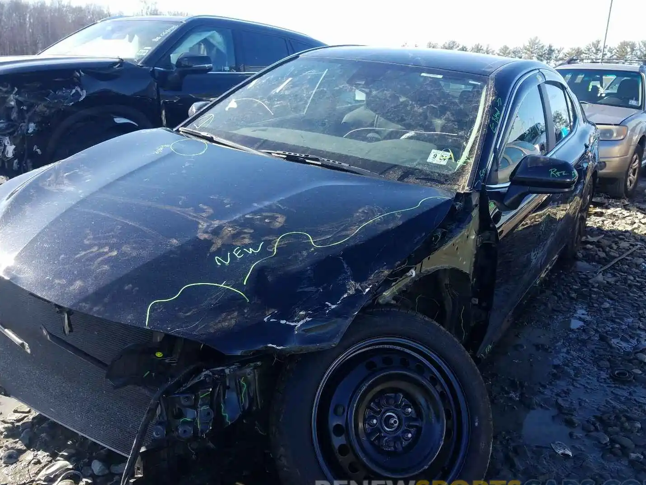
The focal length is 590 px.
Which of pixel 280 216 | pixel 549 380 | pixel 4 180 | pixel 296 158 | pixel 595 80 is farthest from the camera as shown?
pixel 595 80

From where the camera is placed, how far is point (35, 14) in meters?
26.5

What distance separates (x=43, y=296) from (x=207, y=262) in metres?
0.54

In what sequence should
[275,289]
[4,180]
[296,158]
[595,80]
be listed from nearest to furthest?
1. [275,289]
2. [296,158]
3. [4,180]
4. [595,80]

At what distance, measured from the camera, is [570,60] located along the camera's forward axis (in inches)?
394

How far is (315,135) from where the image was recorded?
3157 mm

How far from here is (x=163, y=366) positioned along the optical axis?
1976mm

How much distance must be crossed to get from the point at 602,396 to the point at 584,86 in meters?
6.99

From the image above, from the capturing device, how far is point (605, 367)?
3.70 m

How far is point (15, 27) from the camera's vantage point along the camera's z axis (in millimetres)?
24375

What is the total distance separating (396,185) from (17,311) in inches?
65.9

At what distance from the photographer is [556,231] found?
13.3ft

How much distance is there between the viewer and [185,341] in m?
1.97

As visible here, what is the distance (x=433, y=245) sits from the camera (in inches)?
94.4

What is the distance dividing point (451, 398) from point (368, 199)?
88 centimetres

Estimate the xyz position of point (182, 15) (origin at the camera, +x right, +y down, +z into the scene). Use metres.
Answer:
(-1.57, -2.53, 6.63)

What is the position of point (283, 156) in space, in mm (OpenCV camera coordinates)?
(-197, -430, 2982)

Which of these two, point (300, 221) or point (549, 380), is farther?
point (549, 380)

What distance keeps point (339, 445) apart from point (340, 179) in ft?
3.88

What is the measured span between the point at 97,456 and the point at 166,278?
3.56 feet

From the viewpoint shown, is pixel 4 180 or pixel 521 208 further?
pixel 4 180

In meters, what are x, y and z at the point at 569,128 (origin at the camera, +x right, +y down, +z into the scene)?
(1.85, -0.85, 4.42)

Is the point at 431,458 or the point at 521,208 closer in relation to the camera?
the point at 431,458
